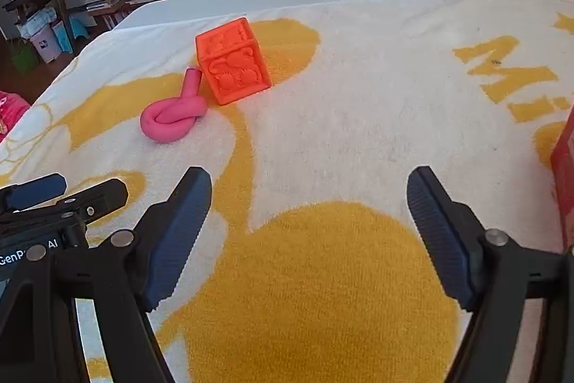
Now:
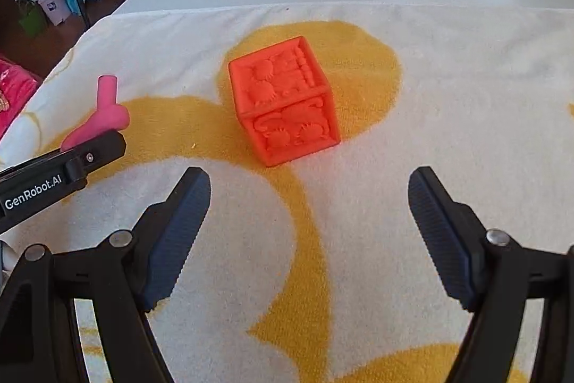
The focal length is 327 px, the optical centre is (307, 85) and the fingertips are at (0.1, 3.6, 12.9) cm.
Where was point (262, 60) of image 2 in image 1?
[216, 33]
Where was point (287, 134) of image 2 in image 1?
[231, 77]
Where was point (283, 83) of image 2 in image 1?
[228, 42]
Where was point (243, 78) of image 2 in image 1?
[203, 44]
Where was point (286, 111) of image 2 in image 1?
[229, 57]
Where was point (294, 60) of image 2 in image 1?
[237, 30]
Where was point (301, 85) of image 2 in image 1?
[239, 42]
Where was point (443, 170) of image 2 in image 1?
[342, 97]
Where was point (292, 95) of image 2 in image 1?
[233, 47]
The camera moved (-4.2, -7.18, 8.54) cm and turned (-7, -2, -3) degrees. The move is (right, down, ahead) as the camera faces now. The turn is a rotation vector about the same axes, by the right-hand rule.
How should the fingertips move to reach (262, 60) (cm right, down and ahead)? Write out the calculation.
Match in image 1: (216, 33)
Lens distortion: small
Without the rotation = (216, 33) rotated by (7, 2, 3) degrees = (230, -13)
Shift in y = -13 − 60 = -73 px
Pixels from centre = -13 − 85 = -98 px
Depth = (focal length × move down − pixels from centre × move ahead) / shift = (327 × (-7.18) − (-98) × 8.54) / (-73) = (-2347.86 − (-836.92)) / (-73) = -1510.94 / (-73) = 20.7 cm
Right of the camera = (x − centre x) × depth / focal length = (262 − 307) × 20.7 / 327 = -2.8 cm
Down from the camera = (y − centre y) × depth / focal length = (60 − 85) × 20.7 / 327 = -1.6 cm
Offset = (right, down, depth) − fingertips = (-2.8, -1.6, 20.7) − (0.1, 3.6, 12.9) = (-2.9, -5.2, 7.8) cm
Between the fingers? no
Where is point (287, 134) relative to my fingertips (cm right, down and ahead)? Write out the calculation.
Match in image 1: (231, 77)
Lens distortion: small
Without the rotation = (231, 77) rotated by (7, 2, 3) degrees = (244, 33)
Shift in y = 33 − 134 = -101 px
Pixels from centre = 33 − 85 = -52 px
Depth = (focal length × move down − pixels from centre × move ahead) / shift = (327 × (-7.18) − (-52) × 8.54) / (-101) = (-2347.86 − (-444.08)) / (-101) = -1903.78 / (-101) = 18.8 cm
Right of the camera = (x − centre x) × depth / focal length = (287 − 307) × 18.8 / 327 = -1.1 cm
Down from the camera = (y − centre y) × depth / focal length = (134 − 85) × 18.8 / 327 = 2.8 cm
Offset = (right, down, depth) − fingertips = (-1.1, 2.8, 18.8) − (0.1, 3.6, 12.9) = (-1.2, -0.8, 5.9) cm
Between the fingers? no
